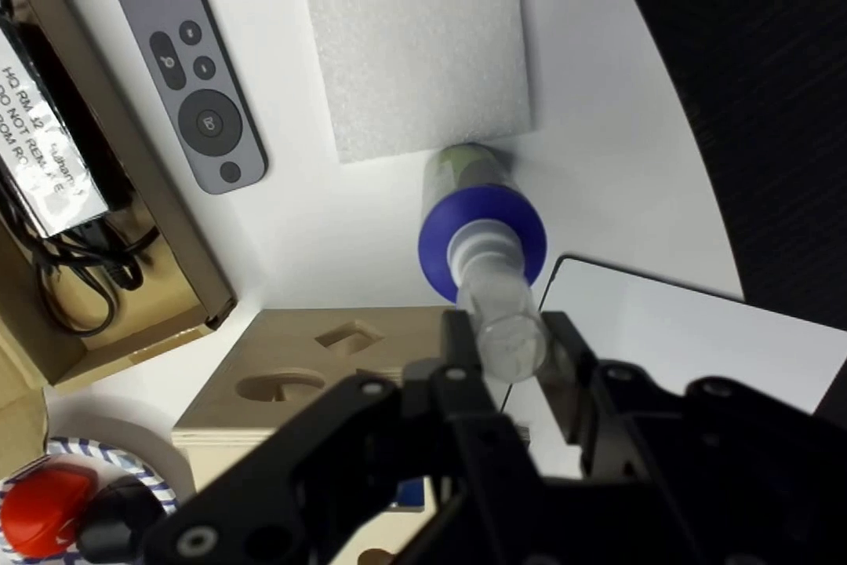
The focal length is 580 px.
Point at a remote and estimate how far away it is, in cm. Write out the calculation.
Pixel: (175, 28)
Edge pixels: (162, 102), (233, 71)
Span in pixels = √((233 - 162)² + (102 - 71)²) = 77 px
True span ≈ 4.7 cm
Distance from the camera = focal length × true span / span in pixels = 580 × 4.7 / 77 = 35.4 cm
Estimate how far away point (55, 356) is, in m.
0.384
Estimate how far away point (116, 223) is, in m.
0.373
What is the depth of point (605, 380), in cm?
12.4
